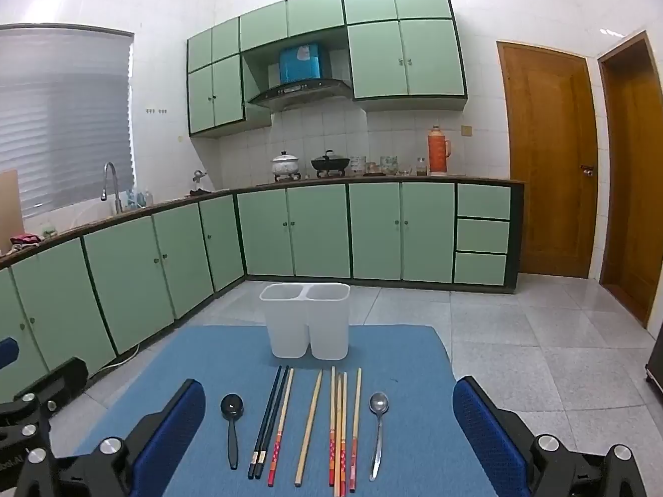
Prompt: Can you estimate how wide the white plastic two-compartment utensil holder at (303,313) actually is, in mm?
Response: 139 mm

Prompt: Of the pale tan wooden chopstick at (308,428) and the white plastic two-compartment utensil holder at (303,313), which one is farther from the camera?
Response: the white plastic two-compartment utensil holder

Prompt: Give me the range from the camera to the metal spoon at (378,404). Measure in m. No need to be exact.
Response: 0.41 m

